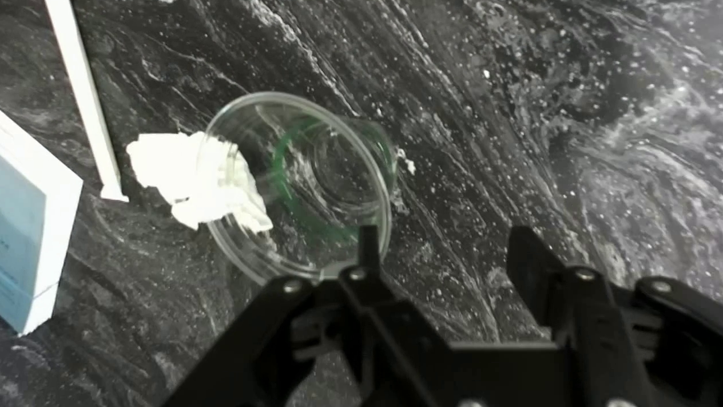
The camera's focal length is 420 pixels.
Query: At what distance from the camera does the spot at (575, 329) appear in cm? Just the number.
Result: 9.2
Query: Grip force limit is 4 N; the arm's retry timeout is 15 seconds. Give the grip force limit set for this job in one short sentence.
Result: The grip force limit is 4 N.
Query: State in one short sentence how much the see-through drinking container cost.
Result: I can't tell its price from the photo.
Query: What's the depth to the crumpled white tissue at (162, 163) in cm? Just the number.
Result: 28.6
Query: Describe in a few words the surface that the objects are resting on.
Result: A dark, marble-patterned surface with white veins
Query: Give me the depth of the black countertop at (453, 82). Measure in cm. Just the number.
Result: 20.7
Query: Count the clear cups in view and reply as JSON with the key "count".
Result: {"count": 1}
